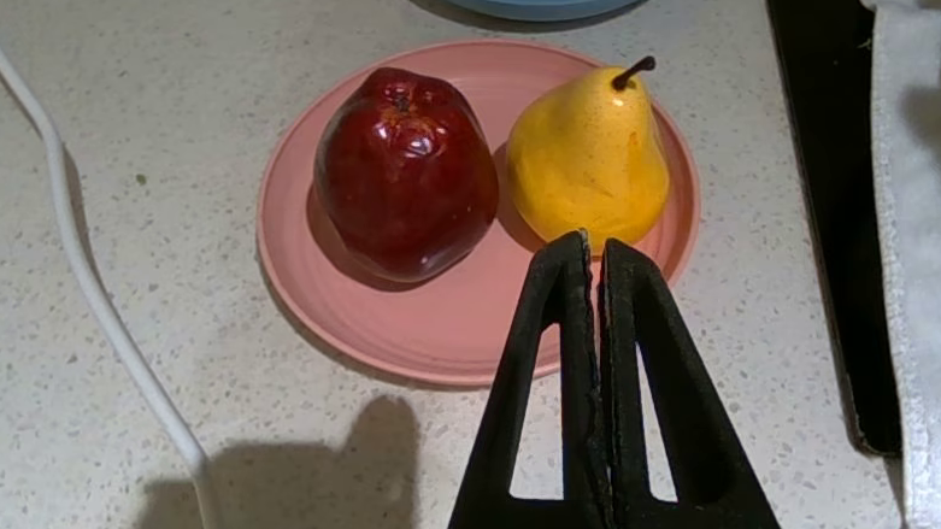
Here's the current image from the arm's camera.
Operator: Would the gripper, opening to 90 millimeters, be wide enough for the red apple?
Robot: Yes
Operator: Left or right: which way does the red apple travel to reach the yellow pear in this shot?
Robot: Right
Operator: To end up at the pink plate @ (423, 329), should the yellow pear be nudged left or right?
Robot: Left
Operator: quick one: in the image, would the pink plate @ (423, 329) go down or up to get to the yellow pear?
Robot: Up
